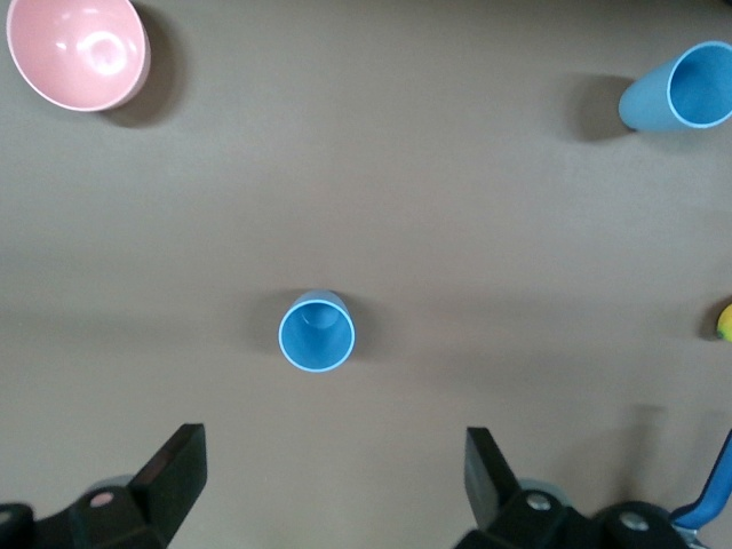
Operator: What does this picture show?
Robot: A view down onto a plain greyish surface with a pink bowl, two blue cups and part of a yellow object, with black gripper parts along the bottom edge.
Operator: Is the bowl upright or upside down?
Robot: The bowl is upright, with its open side facing up.
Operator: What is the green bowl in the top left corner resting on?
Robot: The bowl is pink, not green; it's on a plain greyish surface.
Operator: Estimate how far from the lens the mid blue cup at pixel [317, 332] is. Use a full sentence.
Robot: The camera is separated from the mid blue cup at pixel [317, 332] by 54.9 cm.
